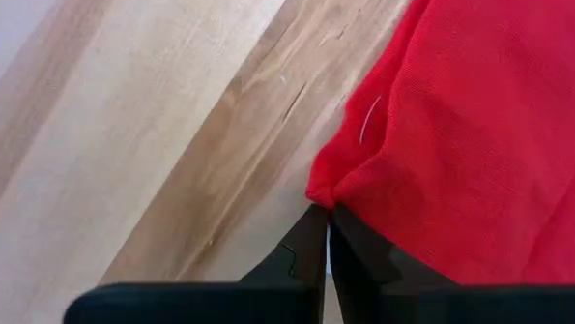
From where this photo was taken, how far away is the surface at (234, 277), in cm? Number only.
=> 10.1
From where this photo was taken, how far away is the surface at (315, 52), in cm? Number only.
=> 9.7
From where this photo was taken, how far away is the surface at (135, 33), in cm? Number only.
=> 8.3
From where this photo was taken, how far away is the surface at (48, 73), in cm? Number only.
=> 7.9
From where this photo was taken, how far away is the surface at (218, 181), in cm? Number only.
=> 9.5
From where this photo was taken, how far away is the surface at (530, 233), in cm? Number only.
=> 13.0
